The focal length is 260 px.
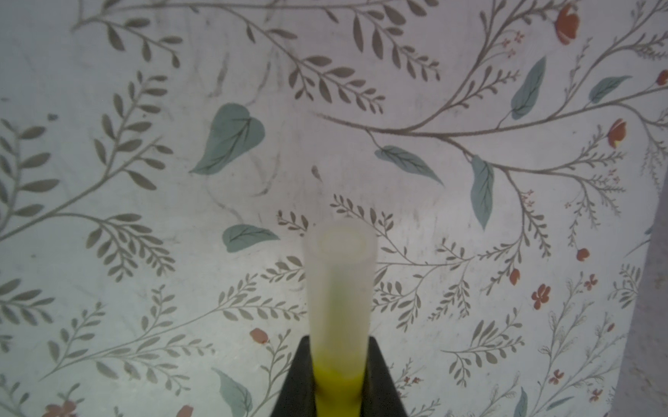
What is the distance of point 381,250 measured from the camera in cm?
13.1

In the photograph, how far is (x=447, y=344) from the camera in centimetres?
15.9

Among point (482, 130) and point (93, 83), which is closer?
point (93, 83)

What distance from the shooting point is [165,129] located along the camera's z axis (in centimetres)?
9.7

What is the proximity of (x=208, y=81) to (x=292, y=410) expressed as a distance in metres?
0.103

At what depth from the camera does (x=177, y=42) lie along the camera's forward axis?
3.60 inches

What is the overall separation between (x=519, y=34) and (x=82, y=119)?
7.39 inches

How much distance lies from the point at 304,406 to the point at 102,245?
9.6 cm

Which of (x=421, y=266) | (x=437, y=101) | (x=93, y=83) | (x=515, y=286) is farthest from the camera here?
(x=515, y=286)

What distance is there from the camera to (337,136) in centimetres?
11.2

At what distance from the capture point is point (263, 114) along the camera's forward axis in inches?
4.08

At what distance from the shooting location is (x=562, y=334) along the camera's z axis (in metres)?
0.185

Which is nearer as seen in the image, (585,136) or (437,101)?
(437,101)

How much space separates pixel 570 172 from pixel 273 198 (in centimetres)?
17.3

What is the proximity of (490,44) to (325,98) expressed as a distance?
0.084 metres

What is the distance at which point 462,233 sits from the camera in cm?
14.1

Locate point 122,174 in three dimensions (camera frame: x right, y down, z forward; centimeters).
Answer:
(-7.9, -1.2, 9.7)

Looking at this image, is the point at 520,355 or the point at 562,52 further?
the point at 520,355

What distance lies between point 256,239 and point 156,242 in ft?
0.127

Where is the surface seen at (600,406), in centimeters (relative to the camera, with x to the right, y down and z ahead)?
(23.6, 16.4, 22.2)

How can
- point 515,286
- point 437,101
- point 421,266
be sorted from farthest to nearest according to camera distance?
1. point 515,286
2. point 421,266
3. point 437,101

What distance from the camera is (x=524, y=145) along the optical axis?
0.137 meters

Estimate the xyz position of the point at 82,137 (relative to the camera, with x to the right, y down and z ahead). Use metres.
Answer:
(-0.089, -0.023, 0.092)
